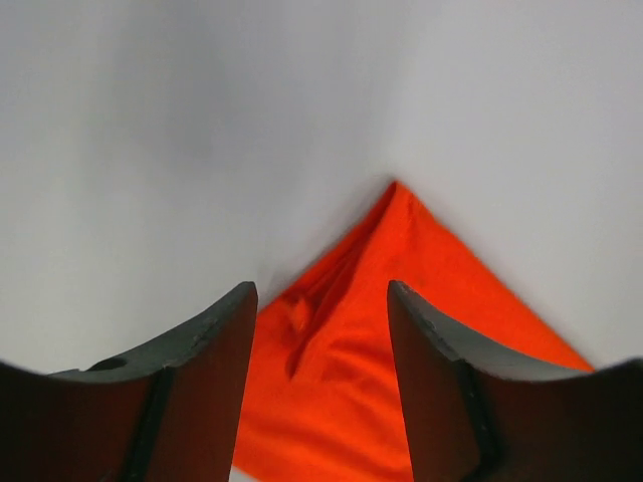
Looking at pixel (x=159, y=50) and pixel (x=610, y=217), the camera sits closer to pixel (x=159, y=50).
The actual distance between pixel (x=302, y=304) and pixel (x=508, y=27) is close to 17.8 cm.
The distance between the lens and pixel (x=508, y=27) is 19.6 cm.
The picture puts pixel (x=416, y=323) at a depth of 10.5 cm.
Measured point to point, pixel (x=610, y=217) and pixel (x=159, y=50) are 26.6 cm apart.
